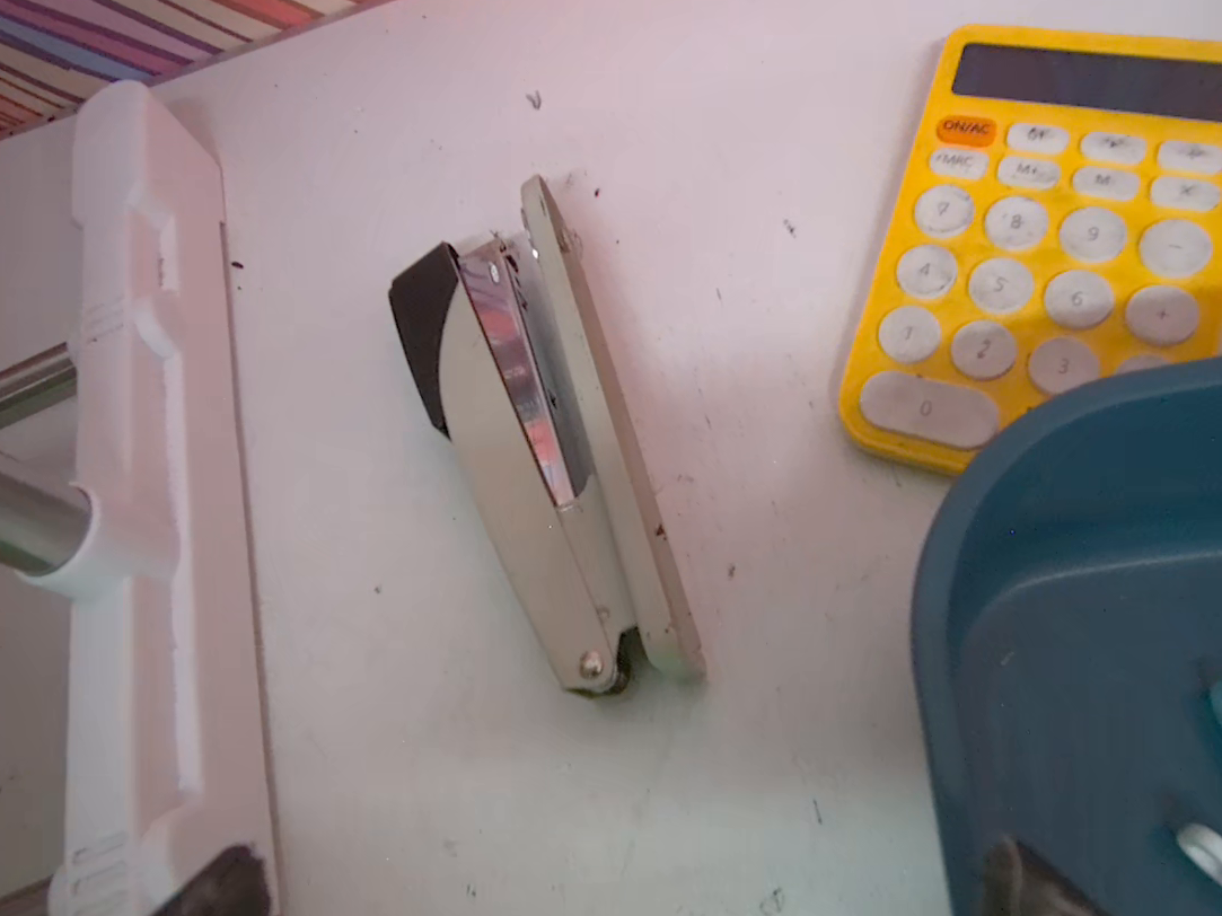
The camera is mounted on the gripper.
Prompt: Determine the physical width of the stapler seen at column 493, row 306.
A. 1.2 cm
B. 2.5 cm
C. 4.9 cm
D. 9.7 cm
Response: C.

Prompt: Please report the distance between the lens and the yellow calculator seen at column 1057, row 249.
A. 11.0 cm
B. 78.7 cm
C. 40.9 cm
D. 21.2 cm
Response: D.

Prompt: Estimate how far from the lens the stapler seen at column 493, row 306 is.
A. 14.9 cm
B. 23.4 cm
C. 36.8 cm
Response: B.

